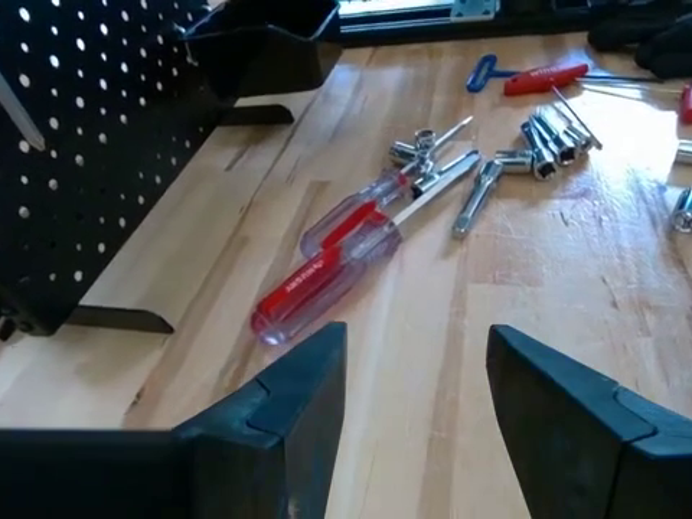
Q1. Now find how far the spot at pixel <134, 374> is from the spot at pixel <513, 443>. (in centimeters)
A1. approx. 24.5 centimetres

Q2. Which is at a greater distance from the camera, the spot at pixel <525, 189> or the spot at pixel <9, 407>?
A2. the spot at pixel <525, 189>

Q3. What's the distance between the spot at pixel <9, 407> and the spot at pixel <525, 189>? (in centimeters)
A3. approx. 35.6 centimetres

